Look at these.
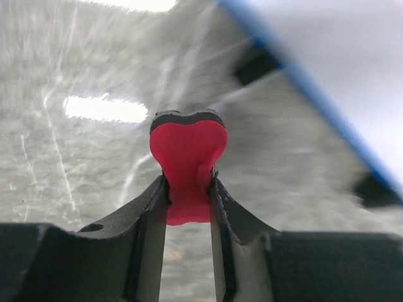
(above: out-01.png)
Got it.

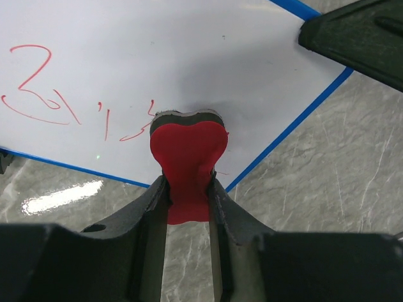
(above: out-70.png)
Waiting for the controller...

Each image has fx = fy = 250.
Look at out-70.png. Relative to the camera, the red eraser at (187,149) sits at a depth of 121 mm.
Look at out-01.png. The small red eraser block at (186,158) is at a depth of 122 mm.
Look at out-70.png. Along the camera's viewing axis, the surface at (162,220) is 115 mm out.
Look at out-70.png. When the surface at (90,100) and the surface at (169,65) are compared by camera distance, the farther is the surface at (90,100).
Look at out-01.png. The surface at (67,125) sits 169 mm from the camera.
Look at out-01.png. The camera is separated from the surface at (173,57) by 157 mm.
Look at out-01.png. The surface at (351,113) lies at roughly 183 mm from the camera.
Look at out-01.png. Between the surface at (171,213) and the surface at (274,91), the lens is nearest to the surface at (171,213).
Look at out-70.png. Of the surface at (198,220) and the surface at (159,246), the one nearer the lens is the surface at (159,246).
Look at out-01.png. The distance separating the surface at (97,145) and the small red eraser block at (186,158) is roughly 88 mm.
